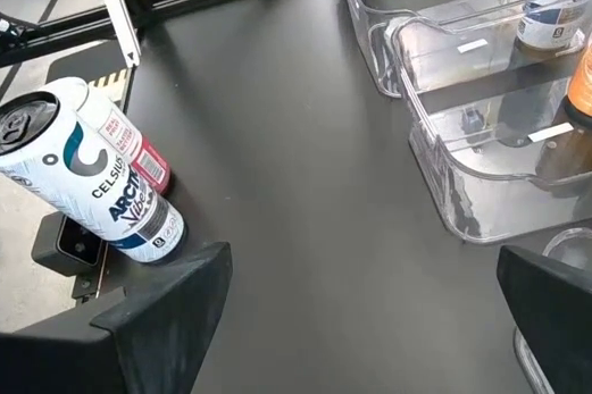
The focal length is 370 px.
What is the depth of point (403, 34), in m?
0.309
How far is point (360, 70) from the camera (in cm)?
44.1
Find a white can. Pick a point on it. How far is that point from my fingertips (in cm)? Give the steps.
Where the fingertips would meet: at (368, 256), depth ≈ 10.9 cm
White can: at (36, 143), depth ≈ 21.9 cm
Forward = object depth − fingertip depth = 21.9 − 10.9 = 11.0 cm
Right of the fingertips ≈ -18.7 cm
Down from the fingertips ≈ -4.8 cm
Straight-line distance = √(forward² + right² + down²) = √(11.0² + (-18.7)² + (-4.8)²) = 22.2 cm
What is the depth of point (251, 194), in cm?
36.6
